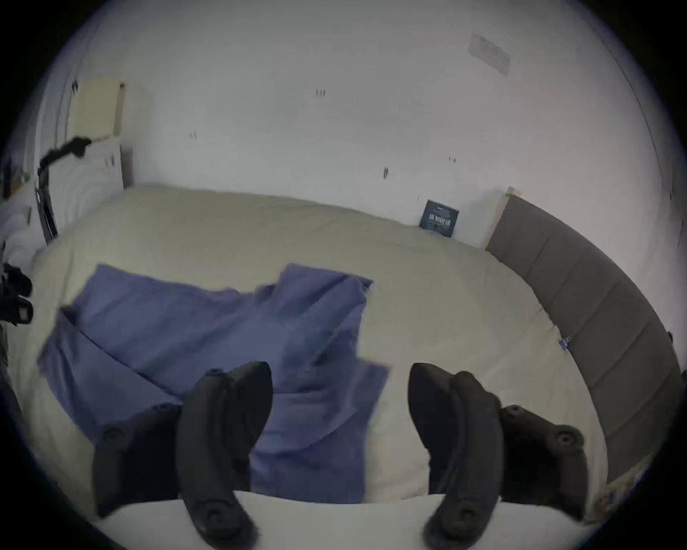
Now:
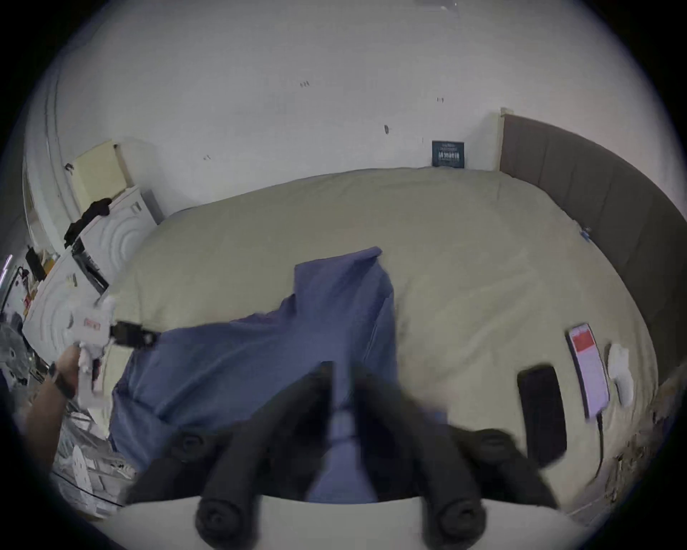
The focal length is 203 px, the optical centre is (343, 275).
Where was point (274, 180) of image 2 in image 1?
[251, 187]
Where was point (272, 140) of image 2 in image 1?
[264, 143]
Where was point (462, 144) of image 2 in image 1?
[456, 212]
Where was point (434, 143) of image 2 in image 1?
[429, 202]
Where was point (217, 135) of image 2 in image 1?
[213, 116]
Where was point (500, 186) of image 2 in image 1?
[486, 269]
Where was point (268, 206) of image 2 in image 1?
[230, 216]
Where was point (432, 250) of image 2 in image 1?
[400, 345]
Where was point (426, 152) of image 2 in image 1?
[418, 209]
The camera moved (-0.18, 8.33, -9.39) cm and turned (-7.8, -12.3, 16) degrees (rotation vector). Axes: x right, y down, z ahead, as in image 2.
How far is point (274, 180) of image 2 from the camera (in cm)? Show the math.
In image 1: (251, 187)
Lens distortion: too large to triangulate
Depth by eye ≈ 96.1 cm
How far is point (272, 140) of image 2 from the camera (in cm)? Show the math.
In image 1: (264, 143)
Lens distortion: too large to triangulate
Depth by eye ≈ 81.6 cm
